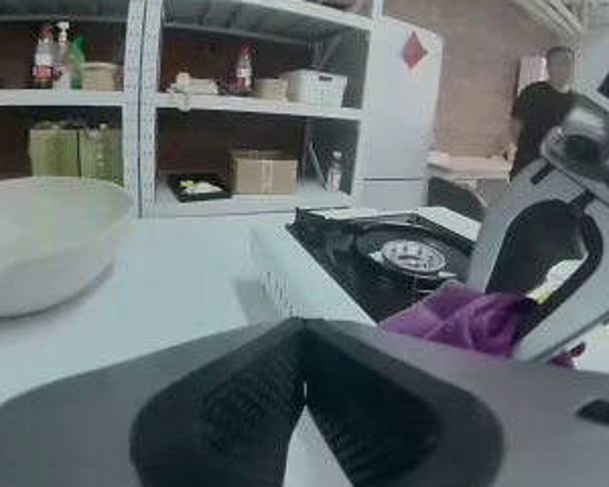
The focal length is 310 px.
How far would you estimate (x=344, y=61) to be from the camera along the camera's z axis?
142.3 centimetres

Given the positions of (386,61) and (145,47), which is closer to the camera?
(145,47)

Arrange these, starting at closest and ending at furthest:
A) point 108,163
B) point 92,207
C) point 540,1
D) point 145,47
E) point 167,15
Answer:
point 92,207 → point 145,47 → point 108,163 → point 167,15 → point 540,1

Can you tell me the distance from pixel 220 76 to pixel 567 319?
1849 mm

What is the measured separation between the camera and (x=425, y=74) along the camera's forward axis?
1465mm

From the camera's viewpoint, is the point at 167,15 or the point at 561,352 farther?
the point at 167,15

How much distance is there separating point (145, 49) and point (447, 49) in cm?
250.3

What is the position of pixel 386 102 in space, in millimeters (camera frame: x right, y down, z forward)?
(433, -715, 1441)

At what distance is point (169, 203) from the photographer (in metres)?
1.143

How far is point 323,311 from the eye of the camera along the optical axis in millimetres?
241

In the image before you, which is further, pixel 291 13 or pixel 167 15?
pixel 167 15

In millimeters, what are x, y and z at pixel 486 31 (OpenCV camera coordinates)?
(1851, -2010, 2315)

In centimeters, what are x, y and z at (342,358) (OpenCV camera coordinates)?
(1.2, 3.6, 9.6)

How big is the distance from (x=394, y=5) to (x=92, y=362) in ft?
8.597

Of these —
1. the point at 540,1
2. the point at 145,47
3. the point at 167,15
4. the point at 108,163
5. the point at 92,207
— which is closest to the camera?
the point at 92,207

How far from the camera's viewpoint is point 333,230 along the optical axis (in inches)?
13.87

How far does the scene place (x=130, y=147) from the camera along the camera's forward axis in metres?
0.974

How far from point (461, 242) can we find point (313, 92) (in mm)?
1128

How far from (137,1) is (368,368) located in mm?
1227

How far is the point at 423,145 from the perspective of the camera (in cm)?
166.5

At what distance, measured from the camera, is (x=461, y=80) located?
241.2cm

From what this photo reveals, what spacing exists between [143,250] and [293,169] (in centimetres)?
101.1

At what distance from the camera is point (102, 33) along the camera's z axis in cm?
116.8
